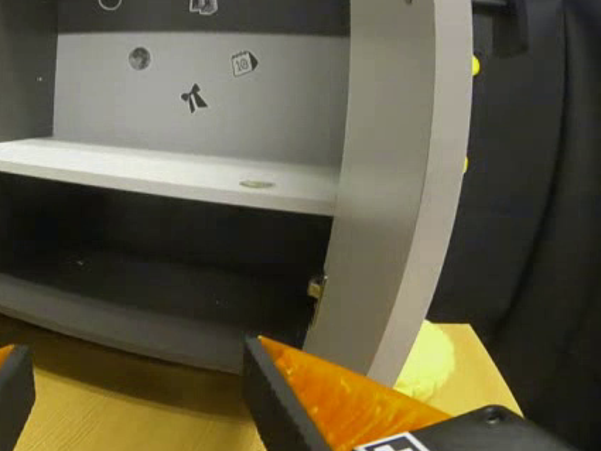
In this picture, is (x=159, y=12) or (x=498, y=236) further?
(x=498, y=236)

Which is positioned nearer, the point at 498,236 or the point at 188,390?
the point at 188,390

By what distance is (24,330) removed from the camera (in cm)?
62.4

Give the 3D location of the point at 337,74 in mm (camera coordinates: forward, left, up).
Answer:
(616, -63, 236)

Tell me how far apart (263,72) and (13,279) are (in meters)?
0.51

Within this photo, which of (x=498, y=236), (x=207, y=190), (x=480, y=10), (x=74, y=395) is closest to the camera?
(x=207, y=190)

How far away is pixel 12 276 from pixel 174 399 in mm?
318

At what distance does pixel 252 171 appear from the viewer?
539mm

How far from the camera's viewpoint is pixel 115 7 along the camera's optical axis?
57.8cm

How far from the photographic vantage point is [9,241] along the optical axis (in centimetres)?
59.6

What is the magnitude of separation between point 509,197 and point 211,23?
80.9 cm

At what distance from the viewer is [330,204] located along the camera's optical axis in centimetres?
43.3

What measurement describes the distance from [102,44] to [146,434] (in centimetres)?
64.7

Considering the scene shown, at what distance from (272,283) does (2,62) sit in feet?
1.87

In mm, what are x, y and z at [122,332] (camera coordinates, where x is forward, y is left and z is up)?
(526, 211, -160)

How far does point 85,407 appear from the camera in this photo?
504 mm

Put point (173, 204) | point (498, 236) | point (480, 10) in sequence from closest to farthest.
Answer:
point (173, 204) < point (480, 10) < point (498, 236)

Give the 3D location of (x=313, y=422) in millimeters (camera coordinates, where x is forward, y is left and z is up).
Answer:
(106, -8, -56)

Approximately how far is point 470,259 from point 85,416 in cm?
89.4

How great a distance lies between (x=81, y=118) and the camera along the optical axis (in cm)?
63.8

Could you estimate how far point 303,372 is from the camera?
0.442 feet

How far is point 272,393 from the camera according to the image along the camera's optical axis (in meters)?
0.12
